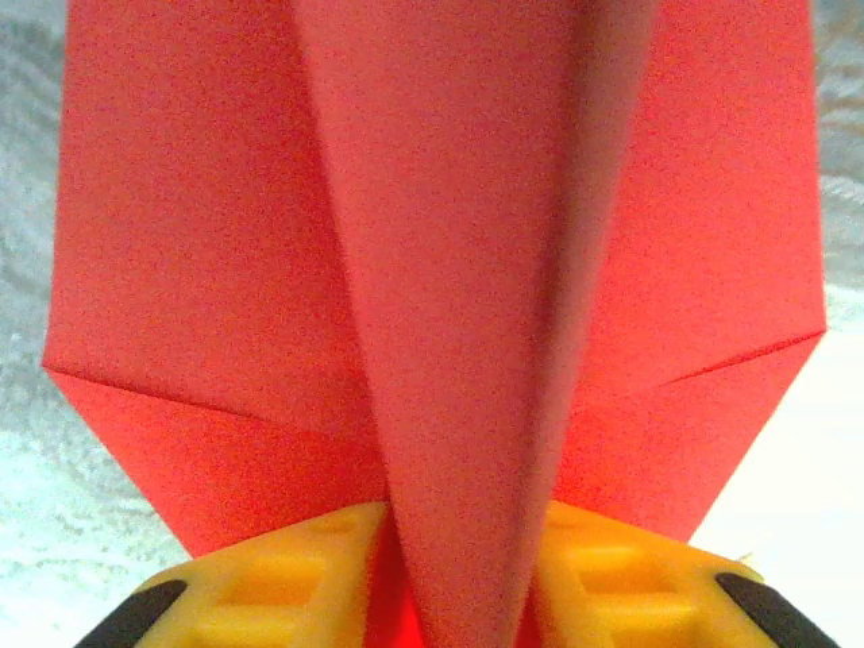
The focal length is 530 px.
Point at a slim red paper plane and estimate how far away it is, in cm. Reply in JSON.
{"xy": [334, 209], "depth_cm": 7.4}
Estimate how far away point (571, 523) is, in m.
0.077
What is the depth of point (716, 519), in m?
0.096
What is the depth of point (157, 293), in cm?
7.6
